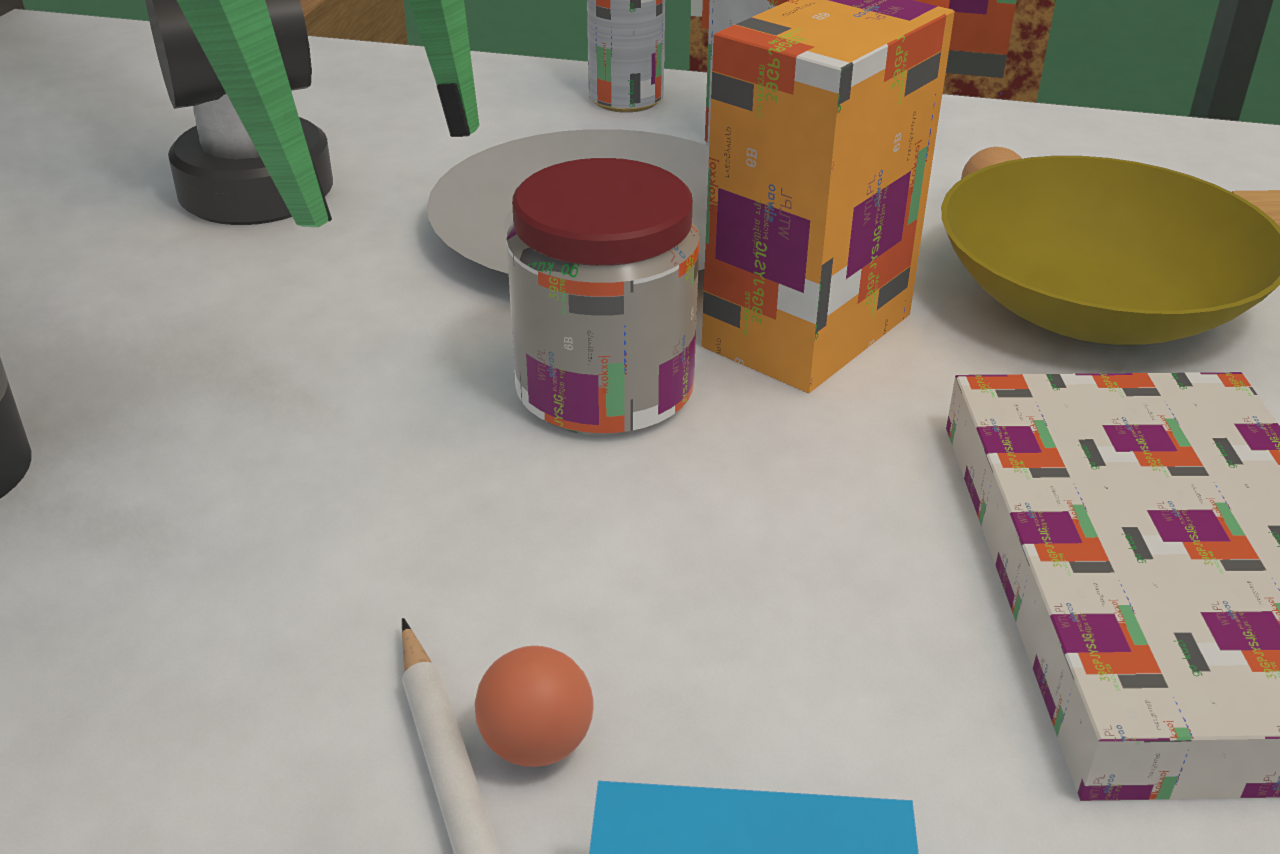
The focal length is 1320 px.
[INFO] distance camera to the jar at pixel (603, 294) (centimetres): 56.0
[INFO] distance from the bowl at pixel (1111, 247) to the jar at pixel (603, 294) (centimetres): 34.2
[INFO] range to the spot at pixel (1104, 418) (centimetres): 57.1
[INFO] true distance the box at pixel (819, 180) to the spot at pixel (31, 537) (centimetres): 36.9
